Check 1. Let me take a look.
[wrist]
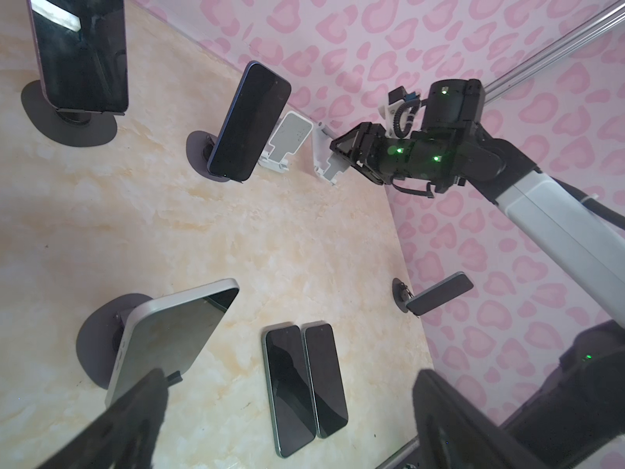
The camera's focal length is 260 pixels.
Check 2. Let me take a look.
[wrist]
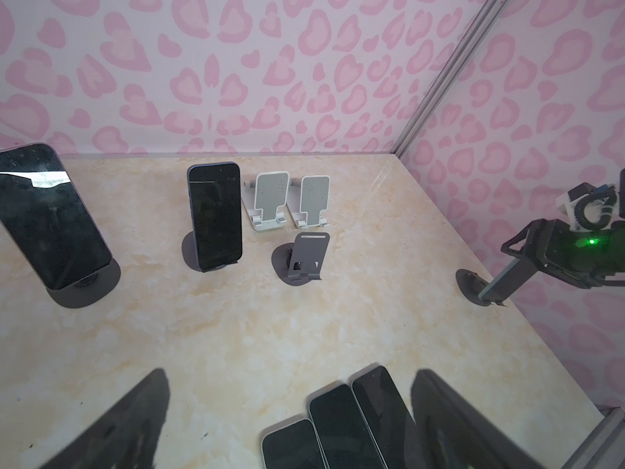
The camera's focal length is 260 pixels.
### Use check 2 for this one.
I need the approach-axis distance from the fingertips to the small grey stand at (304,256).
about 302 mm

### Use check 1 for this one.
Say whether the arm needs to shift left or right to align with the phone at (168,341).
left

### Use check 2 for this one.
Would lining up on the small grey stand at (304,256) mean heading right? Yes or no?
yes

